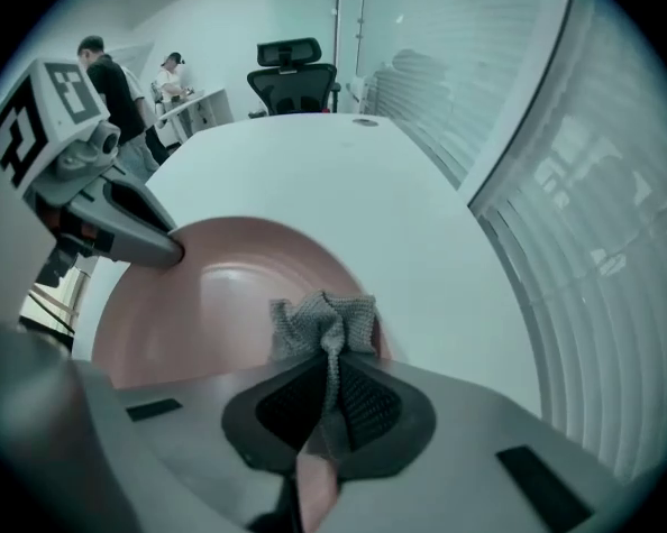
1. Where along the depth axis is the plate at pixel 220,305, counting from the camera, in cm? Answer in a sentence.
The range from the camera to the plate at pixel 220,305 is 12.6 cm.
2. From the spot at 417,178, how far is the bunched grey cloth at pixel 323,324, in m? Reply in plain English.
Straight-line distance, the spot at 417,178 to the bunched grey cloth at pixel 323,324: 0.242 m.
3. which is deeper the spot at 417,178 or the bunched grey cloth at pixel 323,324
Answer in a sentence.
Of the spot at 417,178 and the bunched grey cloth at pixel 323,324, the one with the larger depth is the spot at 417,178.
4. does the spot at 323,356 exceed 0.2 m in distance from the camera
No.
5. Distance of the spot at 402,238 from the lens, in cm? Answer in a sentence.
The z-distance from the camera to the spot at 402,238 is 16.4 cm.
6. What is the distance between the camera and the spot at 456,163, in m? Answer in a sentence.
Seen from the camera, the spot at 456,163 lies at a depth of 0.228 m.
